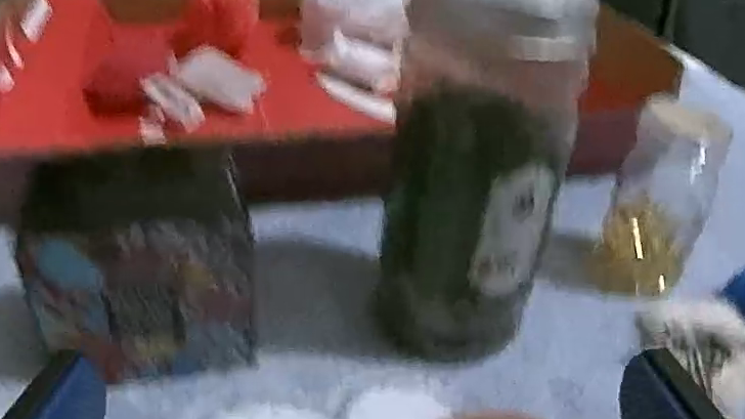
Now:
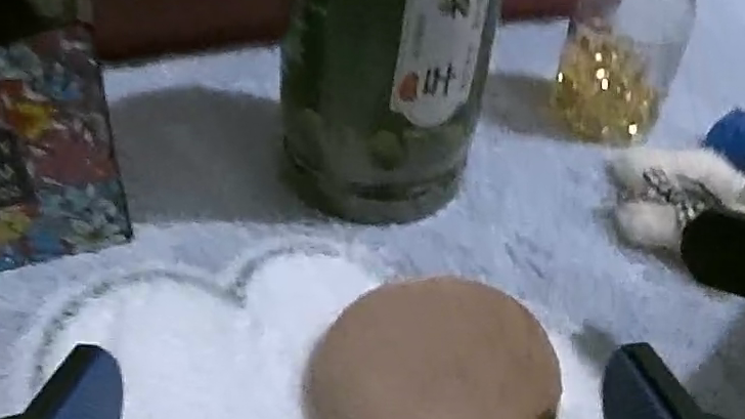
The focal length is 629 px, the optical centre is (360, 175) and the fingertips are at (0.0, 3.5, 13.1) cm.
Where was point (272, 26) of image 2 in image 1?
[363, 186]
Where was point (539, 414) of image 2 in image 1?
out of view
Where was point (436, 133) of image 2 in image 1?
[502, 300]
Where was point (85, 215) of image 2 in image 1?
[221, 347]
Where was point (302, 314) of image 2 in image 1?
out of view
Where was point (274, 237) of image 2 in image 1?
[369, 371]
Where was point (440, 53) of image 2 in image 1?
[510, 244]
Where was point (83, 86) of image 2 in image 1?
[236, 258]
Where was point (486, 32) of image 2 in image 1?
[546, 221]
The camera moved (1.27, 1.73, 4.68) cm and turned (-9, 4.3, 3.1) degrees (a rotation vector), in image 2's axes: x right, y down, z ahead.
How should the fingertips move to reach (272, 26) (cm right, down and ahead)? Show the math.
In image 1: (363, 186)
Lens distortion: small
With the camera's turn undone = (363, 186) rotated by (9, -4.3, -3.1) degrees = (313, 88)
Shift in y = 88 - 26 = 62 px
Pixels from centre = 88 - 175 = -87 px
Depth = (focal length · move down - pixels from centre · move ahead) / shift = (629 · 1.73 - (-87) · 4.68) / 62 = (1088.17 - (-407.16)) / 62 = 1495.33 / 62 = 24.1 cm
Right of the camera ≈ -3.5 cm
Down from the camera ≈ -5.9 cm
From the fingertips = (right, down, depth) - fingertips = (-3.5, -5.9, 24.1) - (0.0, 3.5, 13.1) = (-3.5, -9.4, 11.0) cm
Between the fingers? no
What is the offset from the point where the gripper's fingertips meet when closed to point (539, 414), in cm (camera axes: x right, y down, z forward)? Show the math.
In image 1: out of view, so can't triangulate
Estimated depth ≈ 12.3 cm
Right of the camera ≈ 3.8 cm
Down from the camera ≈ 5.1 cm
From the fingertips = (right, down, depth) - fingertips = (3.8, 5.1, 12.3) - (0.0, 3.5, 13.1) = (3.8, 1.6, -0.8) cm
Between the fingers? maybe
